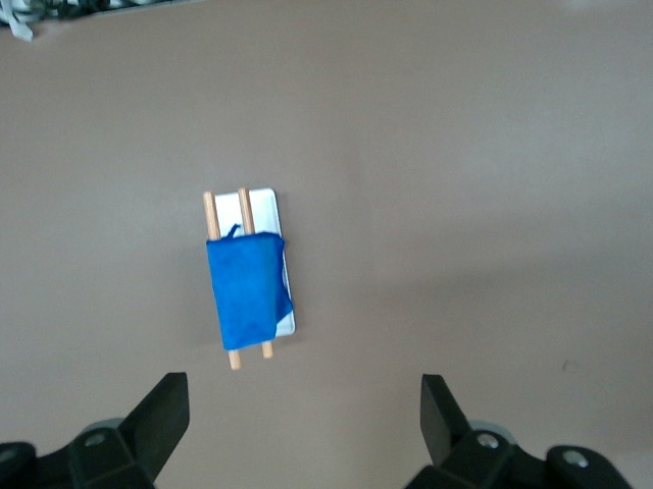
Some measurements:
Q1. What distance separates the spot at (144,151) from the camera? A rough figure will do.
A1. about 0.64 m

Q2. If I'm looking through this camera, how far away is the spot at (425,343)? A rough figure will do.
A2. about 0.67 m

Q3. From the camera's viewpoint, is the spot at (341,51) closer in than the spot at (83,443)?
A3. no

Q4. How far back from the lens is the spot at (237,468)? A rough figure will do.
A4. about 0.68 m

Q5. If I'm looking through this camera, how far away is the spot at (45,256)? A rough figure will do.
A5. about 0.65 m

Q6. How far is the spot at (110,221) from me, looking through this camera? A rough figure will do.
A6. about 0.65 m

